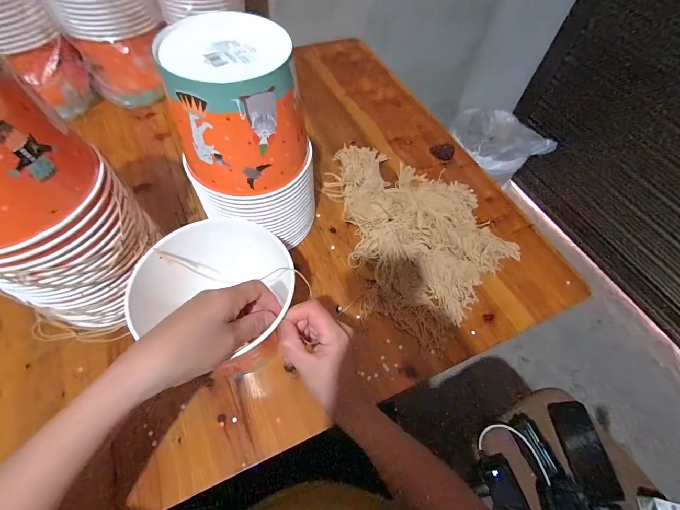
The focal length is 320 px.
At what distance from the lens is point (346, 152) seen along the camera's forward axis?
62.1 centimetres

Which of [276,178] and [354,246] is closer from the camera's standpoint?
[276,178]

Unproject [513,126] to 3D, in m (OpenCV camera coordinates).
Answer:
(0.642, -0.474, 1.166)

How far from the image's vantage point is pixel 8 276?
304 millimetres

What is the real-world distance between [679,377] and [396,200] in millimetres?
1409

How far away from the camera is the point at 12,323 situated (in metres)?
0.424

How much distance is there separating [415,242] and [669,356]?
52.89 inches

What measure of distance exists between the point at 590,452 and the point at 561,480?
0.094 metres

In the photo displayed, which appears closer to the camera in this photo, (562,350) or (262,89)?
(262,89)

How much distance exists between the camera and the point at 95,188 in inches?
12.98

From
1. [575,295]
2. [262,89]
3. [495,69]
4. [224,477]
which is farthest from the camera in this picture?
[495,69]

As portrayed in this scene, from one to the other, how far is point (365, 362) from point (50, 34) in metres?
0.754

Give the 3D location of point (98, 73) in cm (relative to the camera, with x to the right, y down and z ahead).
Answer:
(-46.2, -34.8, 61.3)

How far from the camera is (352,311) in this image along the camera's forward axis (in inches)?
18.00

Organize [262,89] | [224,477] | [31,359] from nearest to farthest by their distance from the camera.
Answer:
[262,89]
[224,477]
[31,359]

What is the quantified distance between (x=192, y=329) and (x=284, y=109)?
0.236 meters

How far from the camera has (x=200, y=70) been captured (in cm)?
30.2

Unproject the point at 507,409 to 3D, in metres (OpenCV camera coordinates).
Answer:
(0.348, 0.322, 0.655)

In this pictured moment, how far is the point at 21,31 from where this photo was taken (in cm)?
52.0

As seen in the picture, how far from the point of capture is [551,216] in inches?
56.68

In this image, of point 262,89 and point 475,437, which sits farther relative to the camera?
point 475,437

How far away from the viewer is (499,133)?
1142mm

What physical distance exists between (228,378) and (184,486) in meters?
0.115
